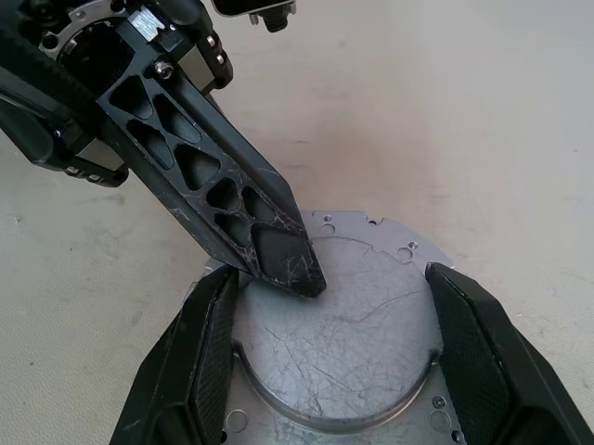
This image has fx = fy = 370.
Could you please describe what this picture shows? A scratched, round metal part sits between two black gripper fingers above a pale surface, while a black mechanical arm with cut-out openings reaches in from the upper left.
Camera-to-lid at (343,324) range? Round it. Close to 9 cm.
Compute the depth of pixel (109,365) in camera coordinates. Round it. The depth is 12 cm.
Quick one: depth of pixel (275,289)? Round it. 10 cm.
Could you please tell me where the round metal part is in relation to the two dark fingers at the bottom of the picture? The round metal part is between the two dark fingers.
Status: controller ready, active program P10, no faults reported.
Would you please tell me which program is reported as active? Program P10.
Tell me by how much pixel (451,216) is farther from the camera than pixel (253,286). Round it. My estimate is 5 cm.
